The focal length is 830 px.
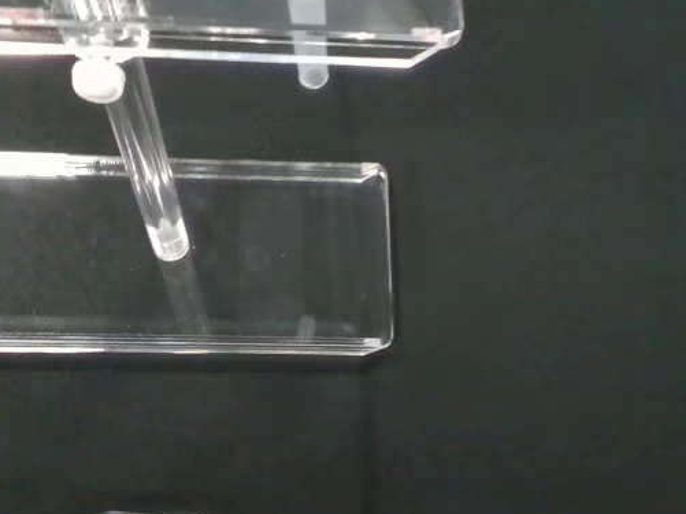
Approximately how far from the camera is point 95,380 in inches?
13.89

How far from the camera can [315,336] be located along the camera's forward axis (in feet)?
1.20

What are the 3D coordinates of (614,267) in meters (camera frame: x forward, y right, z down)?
(0.395, 0.127, 0.005)

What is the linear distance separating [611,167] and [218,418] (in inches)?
9.07

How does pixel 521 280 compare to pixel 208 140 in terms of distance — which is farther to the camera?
pixel 208 140

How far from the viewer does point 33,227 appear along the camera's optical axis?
0.38 m

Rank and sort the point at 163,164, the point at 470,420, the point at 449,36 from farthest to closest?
the point at 470,420 > the point at 163,164 > the point at 449,36

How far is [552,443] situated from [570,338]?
0.05 meters

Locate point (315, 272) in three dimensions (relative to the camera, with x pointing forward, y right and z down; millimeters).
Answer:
(381, -13, 7)

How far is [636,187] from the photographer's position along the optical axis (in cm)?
41.8

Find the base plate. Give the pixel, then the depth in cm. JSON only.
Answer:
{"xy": [269, 257], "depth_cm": 38.4}

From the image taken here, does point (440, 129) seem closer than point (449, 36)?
No

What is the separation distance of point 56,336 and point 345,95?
7.37 inches

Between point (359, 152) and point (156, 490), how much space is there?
18.8 cm

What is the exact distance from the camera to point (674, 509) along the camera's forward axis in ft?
1.12

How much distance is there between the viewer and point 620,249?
1.312ft

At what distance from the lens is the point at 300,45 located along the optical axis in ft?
0.68

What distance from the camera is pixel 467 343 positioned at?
372 millimetres
